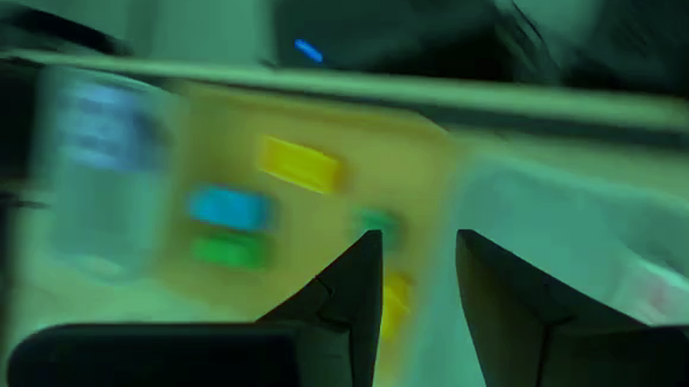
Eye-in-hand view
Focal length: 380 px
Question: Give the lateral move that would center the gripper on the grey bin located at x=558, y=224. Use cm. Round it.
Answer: 12 centimeters to the right

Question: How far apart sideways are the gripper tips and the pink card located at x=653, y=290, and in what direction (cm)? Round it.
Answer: 17 centimeters to the right

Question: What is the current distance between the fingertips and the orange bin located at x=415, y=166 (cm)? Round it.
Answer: 21 centimeters

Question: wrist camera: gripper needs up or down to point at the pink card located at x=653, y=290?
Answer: down

